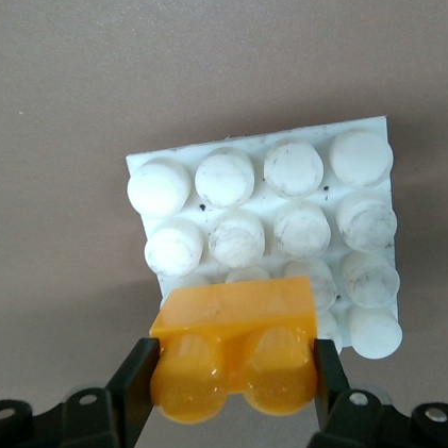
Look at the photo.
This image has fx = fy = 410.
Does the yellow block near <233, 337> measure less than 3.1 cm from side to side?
No.

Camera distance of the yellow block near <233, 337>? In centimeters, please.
Maybe 14.8 cm.

